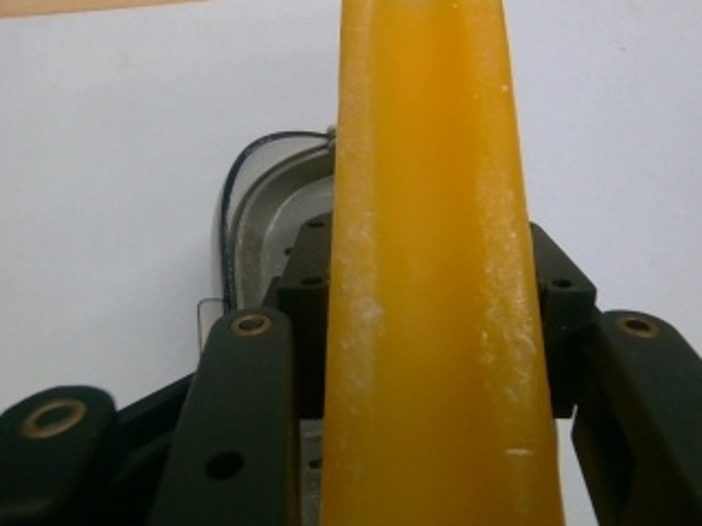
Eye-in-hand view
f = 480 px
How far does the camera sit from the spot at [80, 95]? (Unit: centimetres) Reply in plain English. In camera coordinates, the spot at [80, 95] has a depth of 19.4 cm.
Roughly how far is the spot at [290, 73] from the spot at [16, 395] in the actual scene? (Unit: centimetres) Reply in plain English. The distance separating the spot at [290, 73] and the spot at [16, 395] is roughly 15.5 cm.
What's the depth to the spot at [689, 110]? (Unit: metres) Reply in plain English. Along the camera's viewing axis, the spot at [689, 110] is 0.224 m out.
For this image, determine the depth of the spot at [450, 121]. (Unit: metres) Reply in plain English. Looking through the camera, the spot at [450, 121] is about 0.081 m away.
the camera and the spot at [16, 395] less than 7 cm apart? nope
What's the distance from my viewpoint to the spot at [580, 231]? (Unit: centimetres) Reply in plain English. The distance from the camera to the spot at [580, 231] is 19.8 cm.
